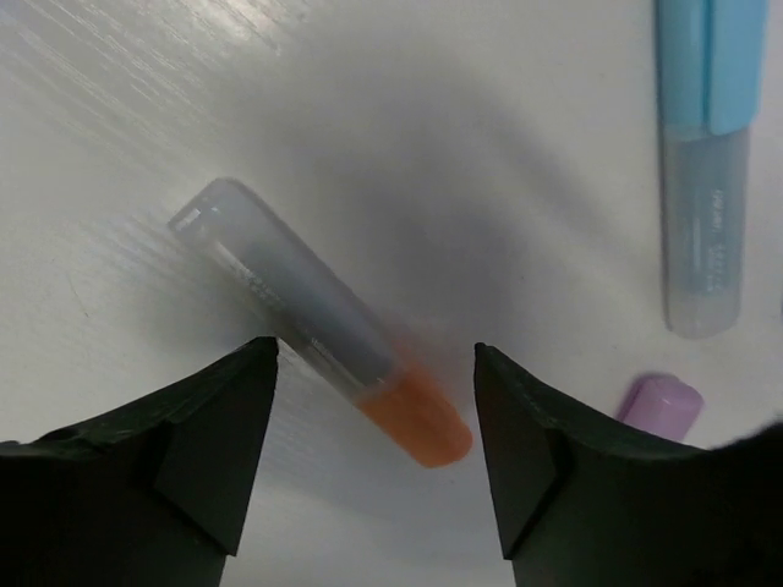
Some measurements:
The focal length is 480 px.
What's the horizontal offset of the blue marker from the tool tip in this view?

right: 9.0 centimeters

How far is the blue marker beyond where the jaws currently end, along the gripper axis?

5.0 centimeters

